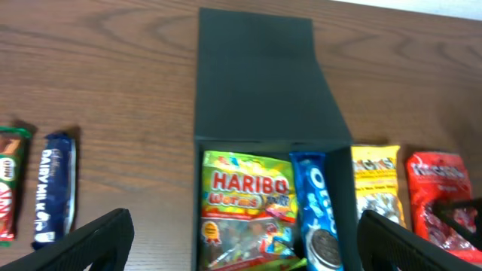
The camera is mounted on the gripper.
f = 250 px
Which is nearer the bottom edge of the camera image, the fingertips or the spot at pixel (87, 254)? the spot at pixel (87, 254)
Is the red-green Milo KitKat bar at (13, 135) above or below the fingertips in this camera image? above
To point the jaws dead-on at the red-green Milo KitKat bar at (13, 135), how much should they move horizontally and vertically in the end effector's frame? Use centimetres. left 28.2 cm, then down 5.9 cm
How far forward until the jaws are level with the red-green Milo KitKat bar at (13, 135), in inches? around 7.7 in
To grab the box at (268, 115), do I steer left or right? right
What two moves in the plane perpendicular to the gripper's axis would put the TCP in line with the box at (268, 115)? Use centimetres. right 3.3 cm, then down 4.4 cm
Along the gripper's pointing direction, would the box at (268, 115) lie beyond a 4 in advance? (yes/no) yes
